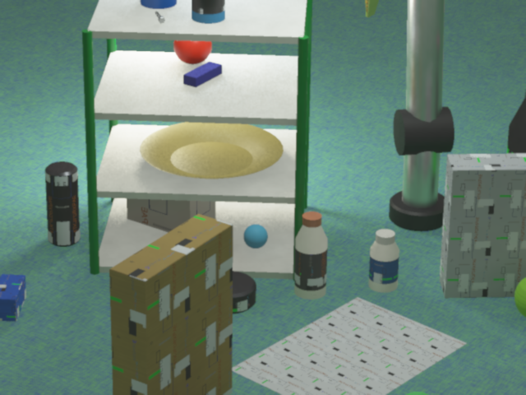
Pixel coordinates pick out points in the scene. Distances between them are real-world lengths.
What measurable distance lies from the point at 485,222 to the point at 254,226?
1.278ft

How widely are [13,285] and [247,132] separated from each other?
49.2cm

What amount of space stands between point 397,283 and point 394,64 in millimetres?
970

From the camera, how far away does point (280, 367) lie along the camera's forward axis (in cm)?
262.3

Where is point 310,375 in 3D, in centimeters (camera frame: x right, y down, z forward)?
(6.8, 25.7, 260.3)

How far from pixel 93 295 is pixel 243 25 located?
48.4 cm

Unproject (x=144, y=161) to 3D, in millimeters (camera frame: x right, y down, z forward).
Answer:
(-193, -58, 2921)

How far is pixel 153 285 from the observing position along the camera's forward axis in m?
2.311

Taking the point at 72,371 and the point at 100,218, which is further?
the point at 100,218

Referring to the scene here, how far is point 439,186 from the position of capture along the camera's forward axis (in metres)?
3.189

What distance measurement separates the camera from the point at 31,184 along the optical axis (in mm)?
3175

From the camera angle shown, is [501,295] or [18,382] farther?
[501,295]

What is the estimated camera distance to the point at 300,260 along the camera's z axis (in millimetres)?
2787

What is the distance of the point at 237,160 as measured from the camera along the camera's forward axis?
2922mm

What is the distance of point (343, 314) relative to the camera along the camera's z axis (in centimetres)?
276.6

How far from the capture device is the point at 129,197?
2.820 meters

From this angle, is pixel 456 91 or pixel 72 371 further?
pixel 456 91
